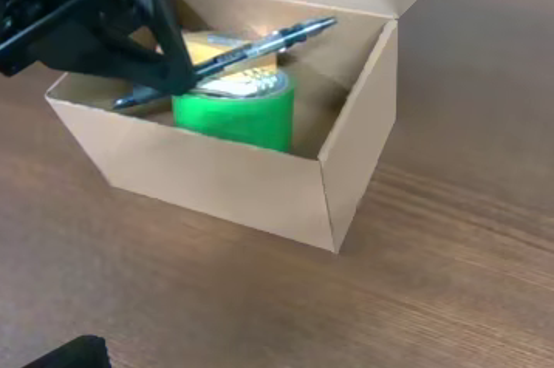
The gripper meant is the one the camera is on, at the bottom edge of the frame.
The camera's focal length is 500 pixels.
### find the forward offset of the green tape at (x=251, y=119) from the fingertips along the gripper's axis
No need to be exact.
Still 10in.

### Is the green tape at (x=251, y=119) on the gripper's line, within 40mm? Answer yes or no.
No.

